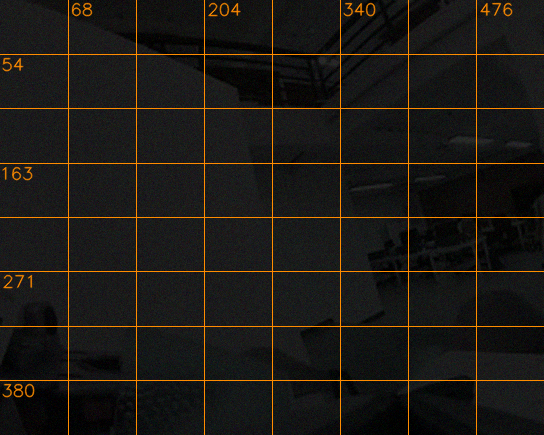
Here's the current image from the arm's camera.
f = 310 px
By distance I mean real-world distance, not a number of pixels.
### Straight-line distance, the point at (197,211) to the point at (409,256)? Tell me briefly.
~5.03 m

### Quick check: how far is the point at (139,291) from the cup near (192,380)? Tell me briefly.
About 1.17 m, straight-line.

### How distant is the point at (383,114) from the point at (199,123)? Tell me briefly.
Best guess: 2.27 m.

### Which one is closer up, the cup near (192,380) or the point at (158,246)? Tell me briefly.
The cup near (192,380) sits closer.

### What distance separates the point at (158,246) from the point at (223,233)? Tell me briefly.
About 0.28 m apart.

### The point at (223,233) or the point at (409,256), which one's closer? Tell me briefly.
Should be the point at (223,233).

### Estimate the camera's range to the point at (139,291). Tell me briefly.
It's 1.23 m away.

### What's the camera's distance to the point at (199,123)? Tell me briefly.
I'd estimate 1.52 m.

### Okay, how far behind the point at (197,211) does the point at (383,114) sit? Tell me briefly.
1.68 m farther.

